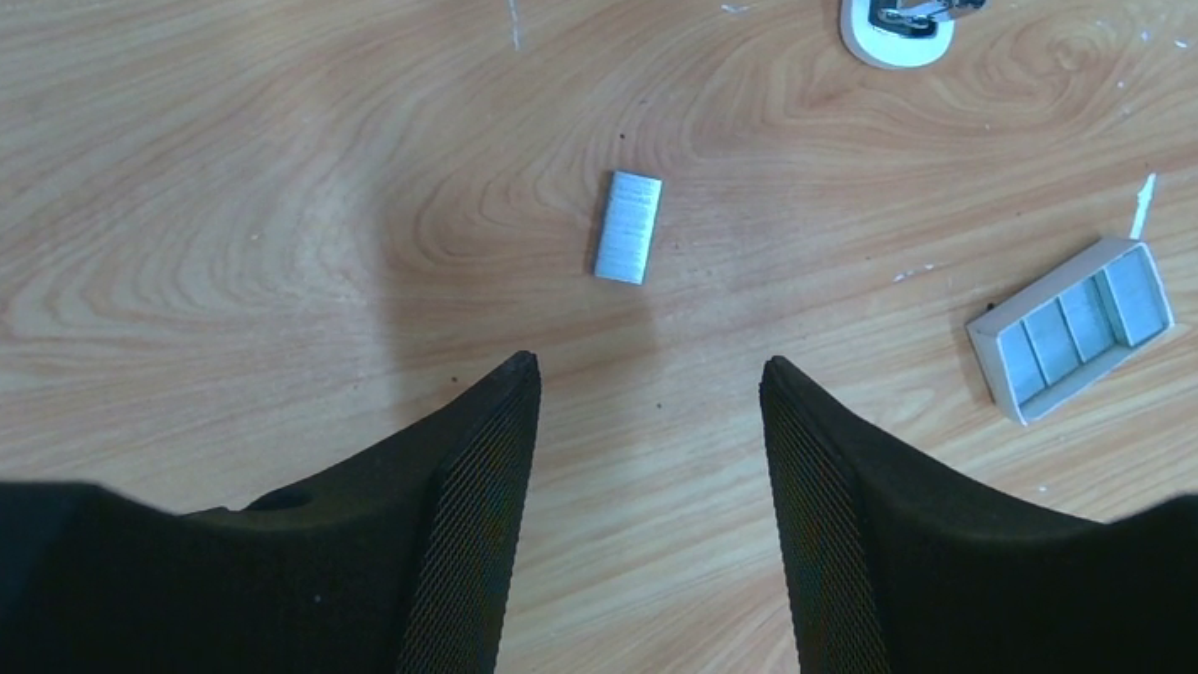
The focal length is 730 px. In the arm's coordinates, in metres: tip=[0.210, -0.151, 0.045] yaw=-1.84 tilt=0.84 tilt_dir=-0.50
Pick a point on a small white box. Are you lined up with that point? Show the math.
Small white box: pixel (1070, 329)
Spot straight below the gripper: (613, 339)
Gap right in the picture ≈ 0.136 m
Gap up in the picture ≈ 0.001 m
Picture right, in the arm's axes = (cos(yaw), sin(yaw)) = (cos(-1.84), sin(-1.84)) = (-0.266, -0.964)
Picture up, in the arm's axes = (-sin(yaw), cos(yaw)) = (0.964, -0.266)
Move = gap right × picture right + gap up × picture up = 0.136 × (-0.266, -0.964) + 0.001 × (0.964, -0.266) = (-0.035, -0.131) m
Goal = tip + move = (0.210, -0.151) + (-0.035, -0.131) = (0.175, -0.282) m
Length of the move = √((-0.035)² + (-0.131)²) = 0.136 m
Lined up (within 0.02 m)? 0.136 ≥ 0.02, so no
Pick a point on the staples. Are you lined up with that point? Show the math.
Staples: pixel (627, 224)
Spot straight below the gripper: (613, 339)
Gap right in the picture ≈ 0.001 m
Gap up in the picture ≈ 0.028 m
Picture right, in the arm's axes = (cos(yaw), sin(yaw)) = (cos(-1.84), sin(-1.84)) = (-0.266, -0.964)
Picture up, in the arm's axes = (-sin(yaw), cos(yaw)) = (0.964, -0.266)
Move = gap right × picture right + gap up × picture up = 0.001 × (-0.266, -0.964) + 0.028 × (0.964, -0.266) = (0.027, -0.008) m
Goal = tip + move = (0.210, -0.151) + (0.027, -0.008) = (0.237, -0.159) m
Length of the move = √(0.027² + (-0.008)²) = 0.028 m
Lined up (within 0.02 m)? 0.028 ≥ 0.02, so no
